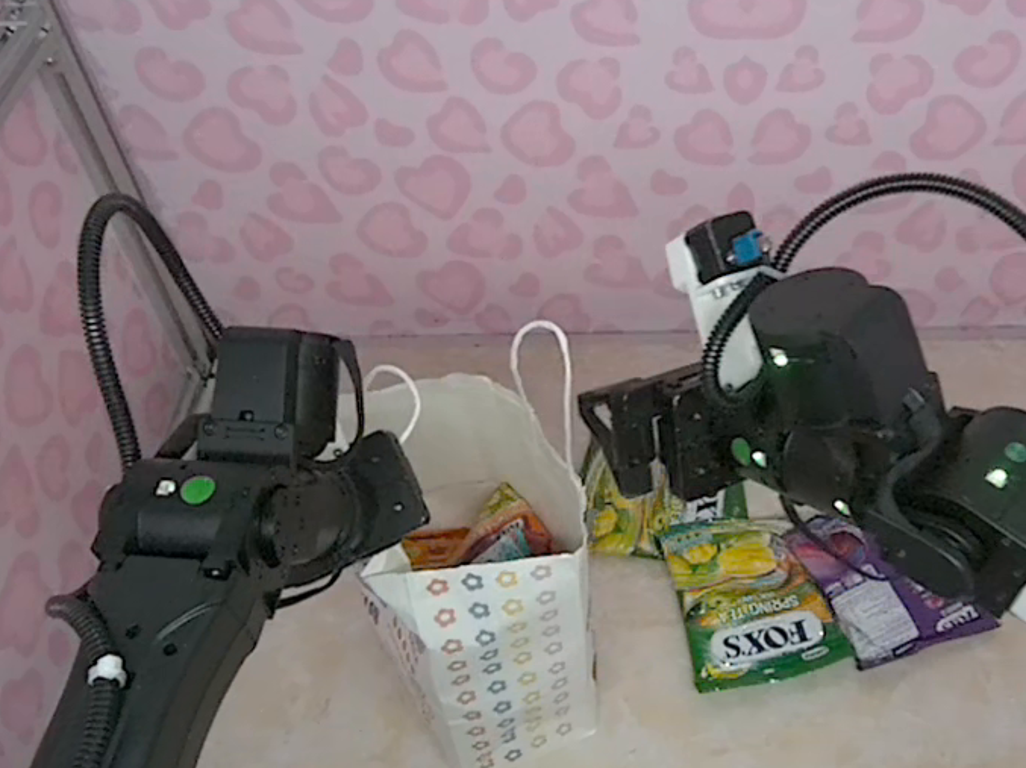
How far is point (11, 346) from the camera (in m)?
0.95
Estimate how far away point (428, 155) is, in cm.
108.3
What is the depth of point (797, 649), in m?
0.97
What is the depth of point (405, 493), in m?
0.69
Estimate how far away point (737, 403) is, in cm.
60.2
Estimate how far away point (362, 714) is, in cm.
94.8
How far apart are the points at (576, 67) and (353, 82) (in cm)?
20.3
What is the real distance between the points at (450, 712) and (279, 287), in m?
0.58
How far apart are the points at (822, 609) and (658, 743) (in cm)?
18.4
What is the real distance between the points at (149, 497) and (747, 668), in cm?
56.6
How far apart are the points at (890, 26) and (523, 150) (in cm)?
35.9
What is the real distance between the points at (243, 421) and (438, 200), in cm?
59.6
